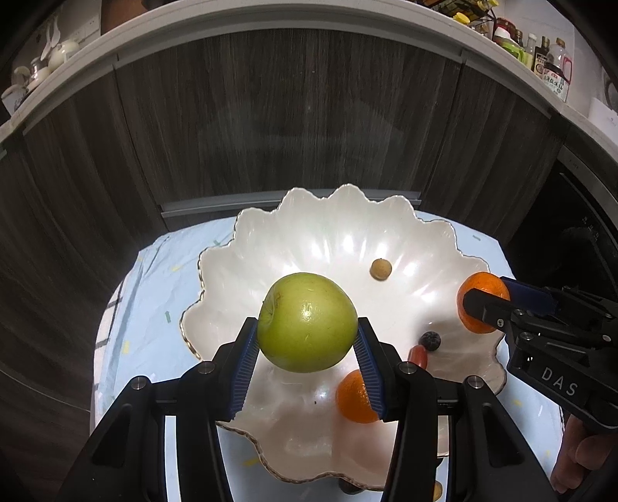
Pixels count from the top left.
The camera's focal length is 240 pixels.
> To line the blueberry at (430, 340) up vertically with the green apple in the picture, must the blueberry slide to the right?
no
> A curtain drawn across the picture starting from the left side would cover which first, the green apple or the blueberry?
the green apple
